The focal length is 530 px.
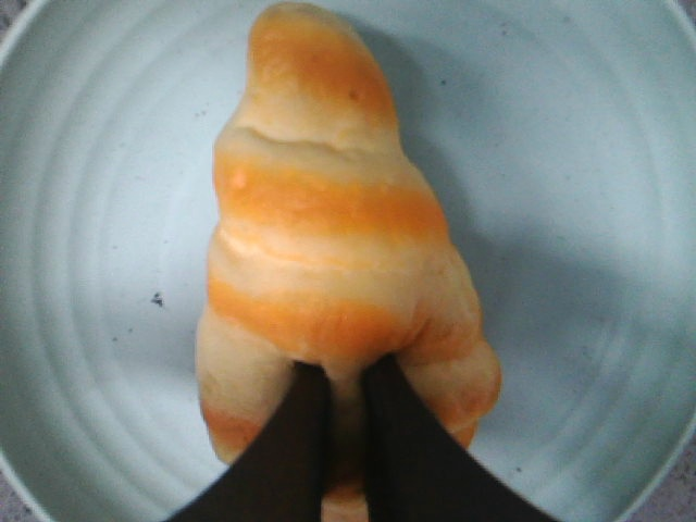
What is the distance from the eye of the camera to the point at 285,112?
0.12m

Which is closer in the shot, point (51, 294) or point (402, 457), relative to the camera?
point (402, 457)

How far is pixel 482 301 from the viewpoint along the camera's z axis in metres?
0.16

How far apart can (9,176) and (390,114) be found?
91mm

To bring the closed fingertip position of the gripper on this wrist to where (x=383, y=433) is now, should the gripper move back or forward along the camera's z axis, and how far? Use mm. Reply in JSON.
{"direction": "back", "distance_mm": 35}

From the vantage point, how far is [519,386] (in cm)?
16.7

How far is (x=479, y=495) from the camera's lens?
0.07 m

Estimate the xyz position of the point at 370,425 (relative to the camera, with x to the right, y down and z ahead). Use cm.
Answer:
(0.3, 3.1, 9.4)

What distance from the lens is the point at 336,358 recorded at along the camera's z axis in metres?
0.10

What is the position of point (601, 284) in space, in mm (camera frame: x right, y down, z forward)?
(77, 11, 165)

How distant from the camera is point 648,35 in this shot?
0.14 meters

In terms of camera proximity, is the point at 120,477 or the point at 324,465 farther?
the point at 120,477

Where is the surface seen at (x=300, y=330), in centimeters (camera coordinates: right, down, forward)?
(-1.0, 1.6, 10.3)

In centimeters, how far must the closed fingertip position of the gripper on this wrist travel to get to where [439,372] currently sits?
2.0

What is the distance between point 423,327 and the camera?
4.59 inches

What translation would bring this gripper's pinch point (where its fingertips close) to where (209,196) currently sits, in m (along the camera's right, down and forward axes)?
(-0.039, -0.046, 0.027)

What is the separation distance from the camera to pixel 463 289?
12.6 centimetres

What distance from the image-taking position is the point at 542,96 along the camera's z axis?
0.15 metres

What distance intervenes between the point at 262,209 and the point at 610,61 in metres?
0.10

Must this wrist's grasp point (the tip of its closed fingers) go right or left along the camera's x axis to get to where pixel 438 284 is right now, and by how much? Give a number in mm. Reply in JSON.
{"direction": "right", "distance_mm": 19}

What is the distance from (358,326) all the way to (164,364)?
0.240 ft

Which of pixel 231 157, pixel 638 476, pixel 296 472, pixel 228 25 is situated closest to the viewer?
pixel 296 472

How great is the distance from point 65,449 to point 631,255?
169 millimetres

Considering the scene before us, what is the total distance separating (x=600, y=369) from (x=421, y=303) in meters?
0.09

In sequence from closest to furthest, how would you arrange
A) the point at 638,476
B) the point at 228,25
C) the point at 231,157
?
the point at 231,157 < the point at 228,25 < the point at 638,476

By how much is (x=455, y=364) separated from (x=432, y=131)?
0.214 ft
